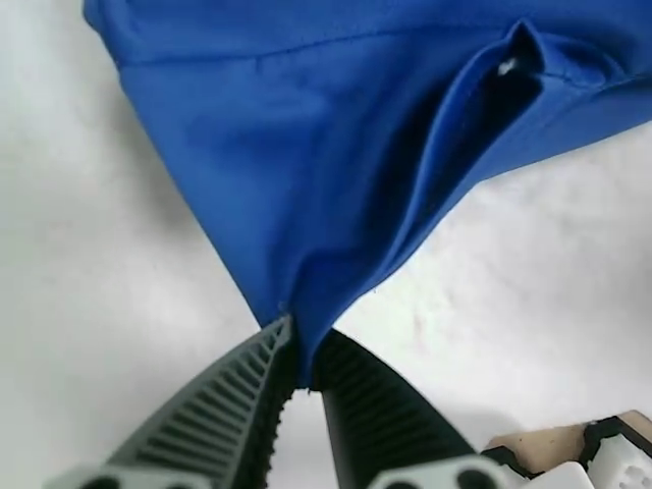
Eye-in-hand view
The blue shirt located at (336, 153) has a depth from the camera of 16.0 cm.
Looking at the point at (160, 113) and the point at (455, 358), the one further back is the point at (455, 358).
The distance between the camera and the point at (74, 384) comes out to 21.5 cm.
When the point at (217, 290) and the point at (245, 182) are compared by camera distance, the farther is the point at (217, 290).
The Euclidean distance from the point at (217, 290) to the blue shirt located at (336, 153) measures 7.9 cm.
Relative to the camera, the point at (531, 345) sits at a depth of 20.0 cm.
